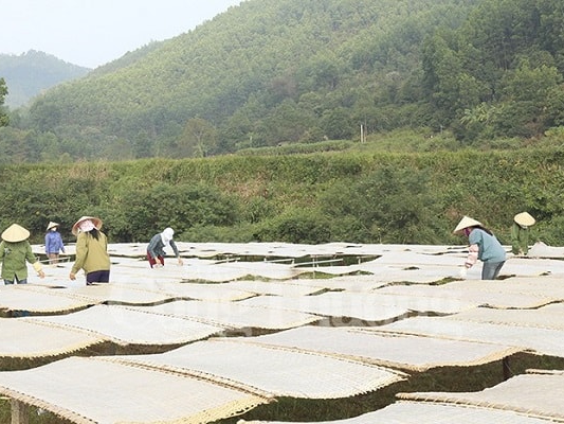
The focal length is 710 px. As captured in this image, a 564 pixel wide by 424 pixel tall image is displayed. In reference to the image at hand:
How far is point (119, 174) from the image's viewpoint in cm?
2639

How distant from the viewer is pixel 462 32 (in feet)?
132

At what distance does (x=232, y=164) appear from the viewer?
82.4ft

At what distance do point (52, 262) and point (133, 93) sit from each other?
53214mm

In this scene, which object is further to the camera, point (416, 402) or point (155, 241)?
point (155, 241)

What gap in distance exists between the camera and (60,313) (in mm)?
6833

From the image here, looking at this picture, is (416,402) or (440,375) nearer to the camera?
(416,402)

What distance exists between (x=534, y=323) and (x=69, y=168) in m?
23.9

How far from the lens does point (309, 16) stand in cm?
7139

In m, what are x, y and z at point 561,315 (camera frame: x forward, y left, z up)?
(5.47, -2.15, -0.79)

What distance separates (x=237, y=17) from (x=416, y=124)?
45267 millimetres

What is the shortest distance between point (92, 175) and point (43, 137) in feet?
88.7

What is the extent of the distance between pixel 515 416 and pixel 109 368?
2.11 metres

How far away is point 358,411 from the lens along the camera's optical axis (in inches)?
198

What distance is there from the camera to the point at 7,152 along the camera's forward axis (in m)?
48.2

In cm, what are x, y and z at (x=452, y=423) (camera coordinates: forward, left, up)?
(271, -65, -81)

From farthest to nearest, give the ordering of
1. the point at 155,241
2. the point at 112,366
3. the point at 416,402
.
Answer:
the point at 155,241, the point at 112,366, the point at 416,402

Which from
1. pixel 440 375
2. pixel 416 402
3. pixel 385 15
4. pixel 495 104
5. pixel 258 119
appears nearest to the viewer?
pixel 416 402

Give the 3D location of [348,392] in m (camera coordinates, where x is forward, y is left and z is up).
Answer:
(3.39, -0.32, -0.86)

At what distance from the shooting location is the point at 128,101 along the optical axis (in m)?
62.4

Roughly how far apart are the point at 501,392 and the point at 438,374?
2.80 meters

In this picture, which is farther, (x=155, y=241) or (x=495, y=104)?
(x=495, y=104)

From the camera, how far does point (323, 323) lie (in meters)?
5.91
